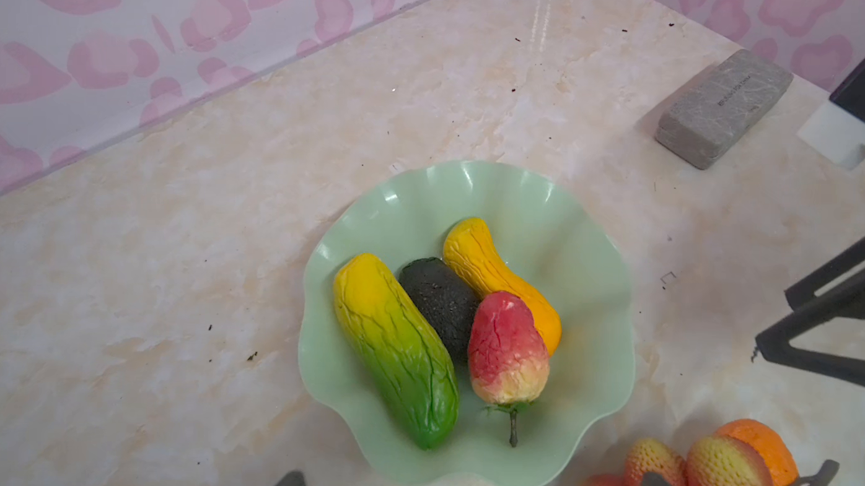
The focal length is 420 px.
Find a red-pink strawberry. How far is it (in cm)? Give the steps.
Pixel: (506, 350)
Edge pixels: (471, 383), (548, 350)
Span in the image = √((548 - 471)² + (383 - 350)²) = 84 px
Real span ≈ 5.1 cm
Distance from the camera = focal length × real span / span in the image = 420 × 5.1 / 84 = 25.5 cm
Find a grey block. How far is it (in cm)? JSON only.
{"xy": [723, 108], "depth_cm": 42.3}
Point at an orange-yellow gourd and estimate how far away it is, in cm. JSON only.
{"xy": [487, 266], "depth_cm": 30.9}
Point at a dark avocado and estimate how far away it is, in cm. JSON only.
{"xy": [439, 299], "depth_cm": 29.2}
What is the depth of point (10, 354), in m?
0.318
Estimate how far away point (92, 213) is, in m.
0.388
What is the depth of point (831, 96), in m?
0.201
